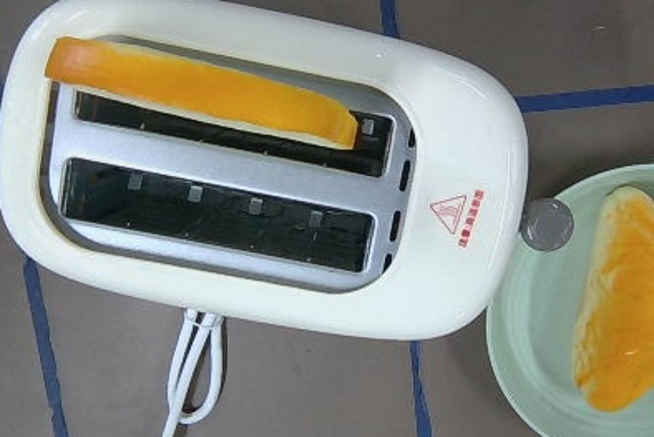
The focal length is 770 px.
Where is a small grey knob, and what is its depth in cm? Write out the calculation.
Pixel: (545, 218)
Endpoints: (546, 198), (546, 250)
Span in the image = 250 − 198 = 52 px
Physical span ≈ 2.4 cm
Depth = focal length × physical span / span in the image = 770 × 2.4 / 52 = 35.5 cm
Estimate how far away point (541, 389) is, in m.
0.511
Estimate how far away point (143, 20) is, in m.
0.311
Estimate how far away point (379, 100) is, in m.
0.321
